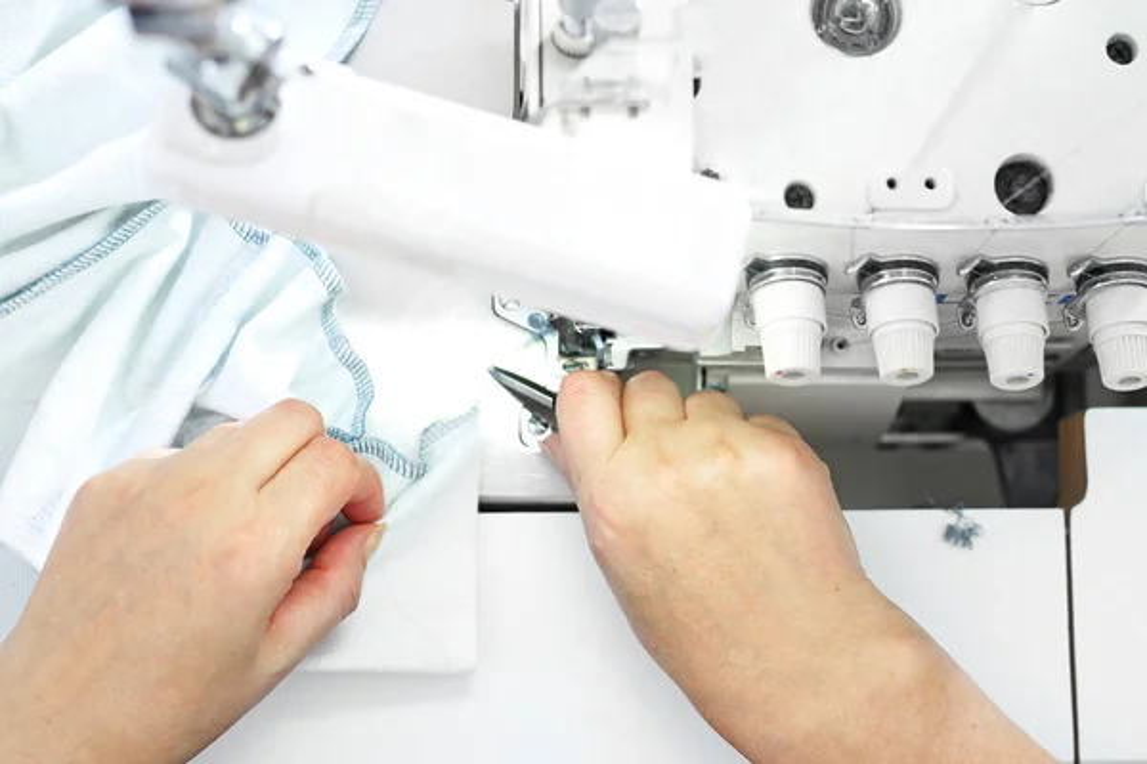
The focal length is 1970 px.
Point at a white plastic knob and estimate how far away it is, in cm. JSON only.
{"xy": [790, 329], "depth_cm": 62.7}
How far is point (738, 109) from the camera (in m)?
0.621
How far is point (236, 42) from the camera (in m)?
0.475
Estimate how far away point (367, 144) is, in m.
0.518
